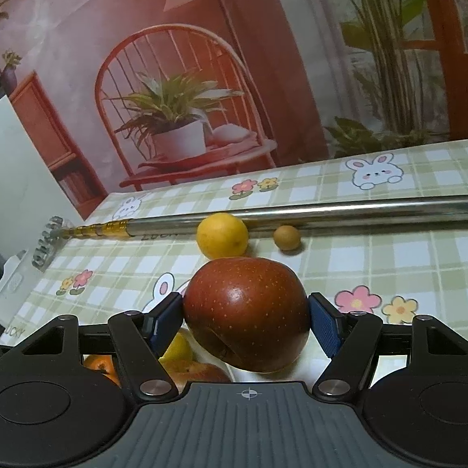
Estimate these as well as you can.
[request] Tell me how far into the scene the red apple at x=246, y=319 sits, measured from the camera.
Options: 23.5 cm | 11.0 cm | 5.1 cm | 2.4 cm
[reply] 11.0 cm
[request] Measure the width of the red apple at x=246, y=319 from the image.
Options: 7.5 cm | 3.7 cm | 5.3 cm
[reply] 5.3 cm
